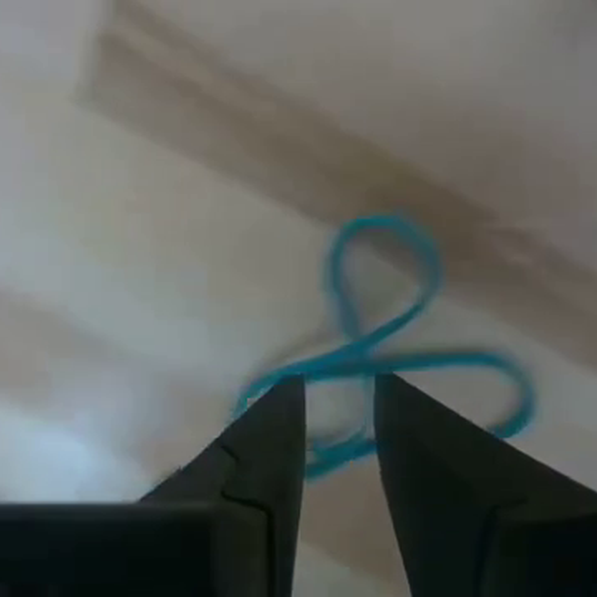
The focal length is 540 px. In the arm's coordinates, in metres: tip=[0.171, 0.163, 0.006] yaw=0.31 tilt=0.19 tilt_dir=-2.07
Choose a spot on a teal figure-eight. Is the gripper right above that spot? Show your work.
Teal figure-eight: pixel (417, 364)
Spot straight below the gripper: (345, 339)
Gap right in the image ≈ 0.017 m
Gap up in the image ≈ -0.005 m
Image right, in the arm's axes = (cos(yaw), sin(yaw)) = (cos(0.31), sin(0.31)) = (0.952, 0.305)
Image up, in the arm's axes = (-sin(yaw), cos(yaw)) = (-0.305, 0.952)
Move = gap right · image right + gap up · image up = 0.017 · (0.952, 0.305) + (-0.005) · (-0.305, 0.952) = (0.018, 0.000) m
Target = tip + move = (0.171, 0.163) + (0.018, 0.000) = (0.189, 0.163) m
Distance to move = √(0.018² + 0.000²) = 0.018 m
Lined up (within 0.02 m)? 0.018 < 0.02, so yes
